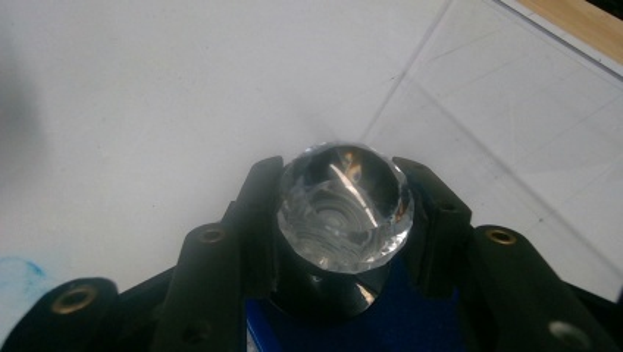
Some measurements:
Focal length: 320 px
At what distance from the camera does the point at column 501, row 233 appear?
~7.4 centimetres.
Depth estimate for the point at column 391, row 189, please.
~8.8 centimetres.
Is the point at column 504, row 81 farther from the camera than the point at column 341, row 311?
Yes.
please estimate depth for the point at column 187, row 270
~6.3 centimetres.
